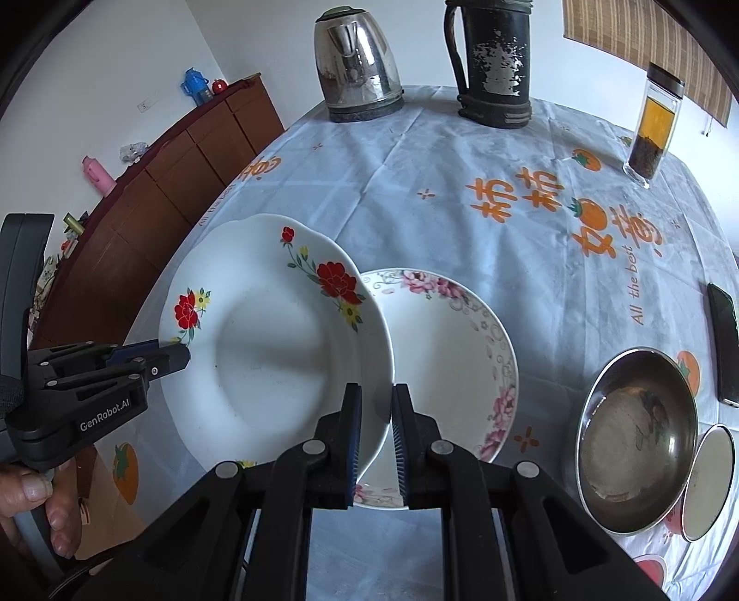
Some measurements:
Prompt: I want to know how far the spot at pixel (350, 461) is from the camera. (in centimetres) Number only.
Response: 7.5

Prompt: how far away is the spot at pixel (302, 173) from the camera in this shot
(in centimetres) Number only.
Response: 38.9

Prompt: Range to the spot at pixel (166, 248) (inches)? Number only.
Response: 59.3

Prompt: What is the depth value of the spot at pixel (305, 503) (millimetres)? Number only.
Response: 60

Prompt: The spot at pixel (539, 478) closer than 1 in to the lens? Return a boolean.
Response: false

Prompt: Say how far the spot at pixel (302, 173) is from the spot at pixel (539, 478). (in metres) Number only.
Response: 0.453

